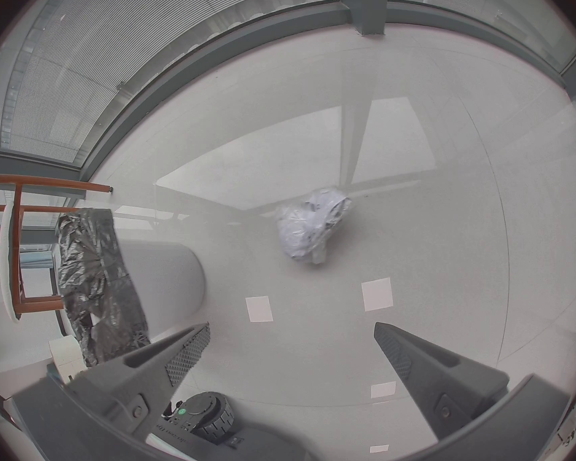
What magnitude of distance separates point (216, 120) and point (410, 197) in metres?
0.44

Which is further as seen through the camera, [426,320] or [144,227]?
[144,227]

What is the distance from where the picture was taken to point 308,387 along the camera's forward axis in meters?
0.27

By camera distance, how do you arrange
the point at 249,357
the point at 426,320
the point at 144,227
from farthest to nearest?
the point at 144,227
the point at 249,357
the point at 426,320

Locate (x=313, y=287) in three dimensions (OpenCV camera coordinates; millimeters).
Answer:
(43, 96, 284)

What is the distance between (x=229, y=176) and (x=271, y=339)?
332 millimetres

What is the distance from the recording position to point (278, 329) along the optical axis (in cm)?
29.6

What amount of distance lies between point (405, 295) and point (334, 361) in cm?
17.5

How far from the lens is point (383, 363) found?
0.785 ft

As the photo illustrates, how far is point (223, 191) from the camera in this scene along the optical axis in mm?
339

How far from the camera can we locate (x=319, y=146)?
29.2 cm

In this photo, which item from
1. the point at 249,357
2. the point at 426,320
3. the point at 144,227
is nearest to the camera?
the point at 426,320

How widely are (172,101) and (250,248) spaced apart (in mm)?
541

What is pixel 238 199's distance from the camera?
0.33m

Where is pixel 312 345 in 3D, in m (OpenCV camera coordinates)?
(0.044, 0.208, 0.277)

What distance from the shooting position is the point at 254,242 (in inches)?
12.43

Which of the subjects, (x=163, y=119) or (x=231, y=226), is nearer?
(x=231, y=226)

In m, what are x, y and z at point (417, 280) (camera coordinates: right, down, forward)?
(0.214, 0.079, 0.238)

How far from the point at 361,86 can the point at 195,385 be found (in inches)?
32.62

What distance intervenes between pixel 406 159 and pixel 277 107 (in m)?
0.27

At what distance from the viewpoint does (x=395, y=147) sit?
257 millimetres

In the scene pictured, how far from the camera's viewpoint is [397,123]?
0.841ft
